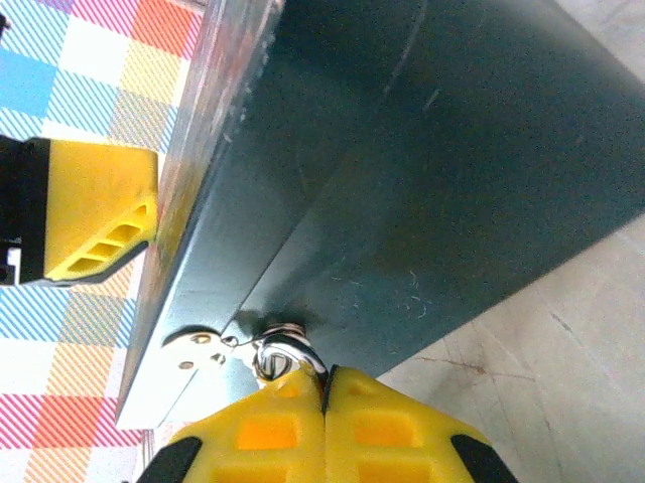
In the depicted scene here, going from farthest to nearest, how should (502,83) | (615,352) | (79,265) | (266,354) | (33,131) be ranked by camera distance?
1. (33,131)
2. (79,265)
3. (266,354)
4. (615,352)
5. (502,83)

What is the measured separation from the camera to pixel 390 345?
0.109m

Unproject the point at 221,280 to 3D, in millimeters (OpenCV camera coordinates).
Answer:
(-19, 7, 76)

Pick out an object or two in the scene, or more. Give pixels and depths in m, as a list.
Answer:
- hasp [189,348]: 0.096 m

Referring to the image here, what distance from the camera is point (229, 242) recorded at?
0.068 meters

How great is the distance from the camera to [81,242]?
14.5cm

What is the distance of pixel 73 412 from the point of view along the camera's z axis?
0.656 metres

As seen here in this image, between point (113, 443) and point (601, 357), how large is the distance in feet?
2.641

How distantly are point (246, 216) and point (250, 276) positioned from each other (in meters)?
0.017

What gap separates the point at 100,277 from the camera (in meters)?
0.164

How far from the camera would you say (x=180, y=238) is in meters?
0.069

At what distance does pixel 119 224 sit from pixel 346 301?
9.7 cm

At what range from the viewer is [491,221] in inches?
2.78

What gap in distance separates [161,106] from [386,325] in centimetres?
71.1

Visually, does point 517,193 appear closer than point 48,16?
Yes

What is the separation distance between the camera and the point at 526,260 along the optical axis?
8.1cm

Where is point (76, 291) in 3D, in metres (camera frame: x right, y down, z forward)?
(-0.400, 0.080, 0.650)

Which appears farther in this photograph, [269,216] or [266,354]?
[266,354]
